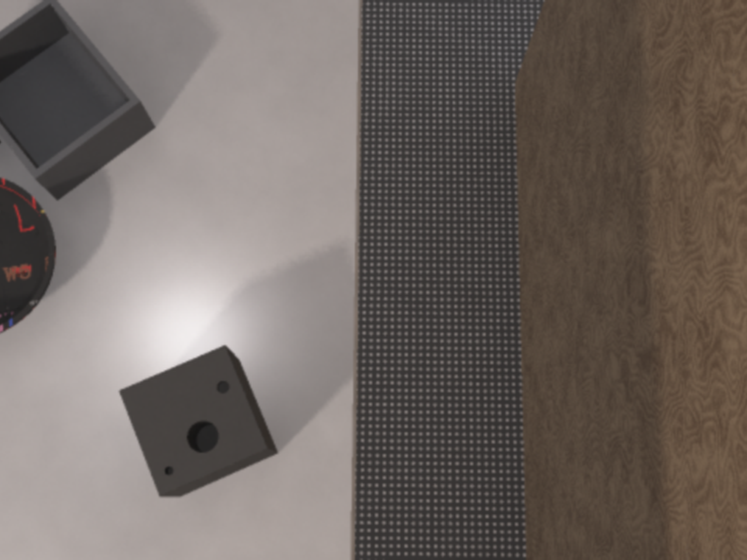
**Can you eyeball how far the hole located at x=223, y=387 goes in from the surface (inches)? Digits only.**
0.2

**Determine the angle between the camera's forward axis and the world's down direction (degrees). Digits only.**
13

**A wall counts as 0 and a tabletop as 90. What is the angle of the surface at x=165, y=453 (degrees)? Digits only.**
90

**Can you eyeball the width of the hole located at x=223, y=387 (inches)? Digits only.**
0.3

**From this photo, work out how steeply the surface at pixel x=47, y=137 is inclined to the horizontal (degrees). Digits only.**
0

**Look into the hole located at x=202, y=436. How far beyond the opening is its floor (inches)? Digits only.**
1.1

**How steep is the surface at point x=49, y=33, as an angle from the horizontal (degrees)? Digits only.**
90

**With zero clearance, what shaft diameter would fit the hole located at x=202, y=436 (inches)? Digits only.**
0.6

